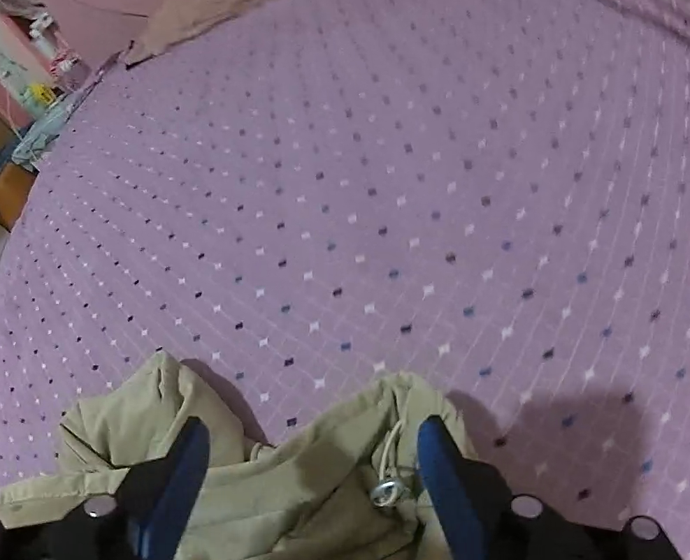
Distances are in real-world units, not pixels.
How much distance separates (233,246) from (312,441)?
0.874 ft

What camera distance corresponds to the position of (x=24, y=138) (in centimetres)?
137.6

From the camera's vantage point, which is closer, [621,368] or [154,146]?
[621,368]

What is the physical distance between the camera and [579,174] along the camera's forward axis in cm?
36.1

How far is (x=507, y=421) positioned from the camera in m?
0.270

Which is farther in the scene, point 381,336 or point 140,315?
point 140,315

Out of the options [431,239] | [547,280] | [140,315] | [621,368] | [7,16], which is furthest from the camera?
[7,16]

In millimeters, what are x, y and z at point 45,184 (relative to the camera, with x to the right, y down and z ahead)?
(-692, -238, 816)

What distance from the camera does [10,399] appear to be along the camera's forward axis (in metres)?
0.458

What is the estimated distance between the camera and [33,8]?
3.661 ft

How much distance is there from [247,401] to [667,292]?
14.21 inches

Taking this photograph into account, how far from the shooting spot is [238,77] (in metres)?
0.707

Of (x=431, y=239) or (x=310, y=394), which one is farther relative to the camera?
(x=431, y=239)

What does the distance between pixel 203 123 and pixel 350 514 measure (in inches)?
24.45

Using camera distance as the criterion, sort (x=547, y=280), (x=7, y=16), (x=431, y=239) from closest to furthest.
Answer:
1. (x=547, y=280)
2. (x=431, y=239)
3. (x=7, y=16)

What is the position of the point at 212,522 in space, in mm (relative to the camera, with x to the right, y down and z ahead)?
(-79, 148, 224)

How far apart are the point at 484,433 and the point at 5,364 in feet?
2.173

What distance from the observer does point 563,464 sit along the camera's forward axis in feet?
0.793

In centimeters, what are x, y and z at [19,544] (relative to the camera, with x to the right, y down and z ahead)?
(-6.2, 5.0, 5.3)

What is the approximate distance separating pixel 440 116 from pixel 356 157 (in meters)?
0.110

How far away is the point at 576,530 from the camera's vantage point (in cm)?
6.8

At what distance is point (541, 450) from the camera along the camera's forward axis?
0.827 ft

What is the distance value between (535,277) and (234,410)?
0.890ft
